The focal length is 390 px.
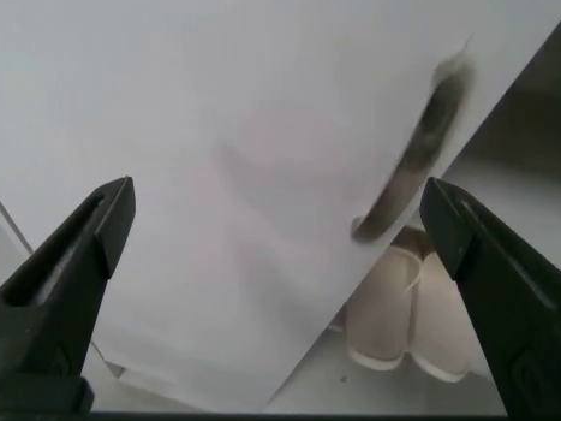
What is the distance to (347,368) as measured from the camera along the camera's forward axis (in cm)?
64.6

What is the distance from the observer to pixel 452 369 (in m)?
0.447

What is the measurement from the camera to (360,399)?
62.3cm

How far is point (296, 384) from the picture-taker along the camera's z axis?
631mm

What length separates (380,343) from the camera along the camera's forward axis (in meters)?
0.463

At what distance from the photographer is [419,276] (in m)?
0.512

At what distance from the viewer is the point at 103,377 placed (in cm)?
70.9

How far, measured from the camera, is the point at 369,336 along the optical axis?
468 millimetres
